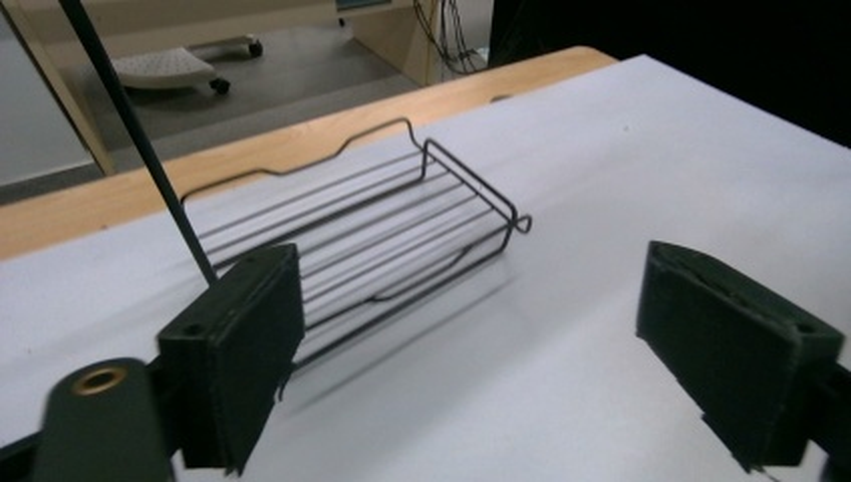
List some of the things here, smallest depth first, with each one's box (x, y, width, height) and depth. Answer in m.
1. black wire rack: [181, 118, 351, 248]; 0.347 m
2. wooden desk: [0, 48, 616, 211]; 0.376 m
3. wooden desk: [2, 0, 428, 175]; 1.810 m

